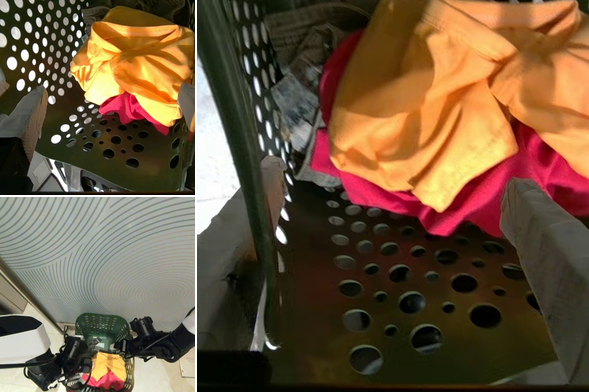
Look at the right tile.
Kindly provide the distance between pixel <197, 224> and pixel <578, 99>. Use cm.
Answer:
Around 49.3 cm.
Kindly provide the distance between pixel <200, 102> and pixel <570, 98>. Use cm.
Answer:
Around 41.1 cm.
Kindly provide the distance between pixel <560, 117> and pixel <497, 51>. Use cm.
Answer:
Around 4.6 cm.
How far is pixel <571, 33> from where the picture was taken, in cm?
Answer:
Around 19.7 cm.
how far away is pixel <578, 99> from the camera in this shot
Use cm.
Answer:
Around 18.9 cm.
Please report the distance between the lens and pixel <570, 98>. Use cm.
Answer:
Around 18.8 cm.
